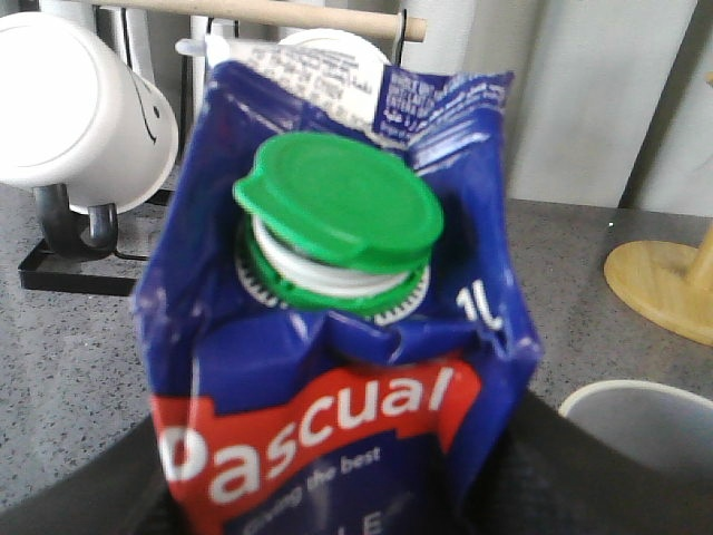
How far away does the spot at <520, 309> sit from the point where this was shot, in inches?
Its depth is about 2.9 in.
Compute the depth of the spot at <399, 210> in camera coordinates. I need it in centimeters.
Maybe 8.3 cm.
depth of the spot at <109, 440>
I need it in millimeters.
I'd estimate 262 mm.
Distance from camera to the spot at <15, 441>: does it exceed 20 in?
no
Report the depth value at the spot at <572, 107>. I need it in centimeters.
It's 47.8 cm away.
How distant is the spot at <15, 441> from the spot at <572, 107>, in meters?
My estimate is 0.460 m.
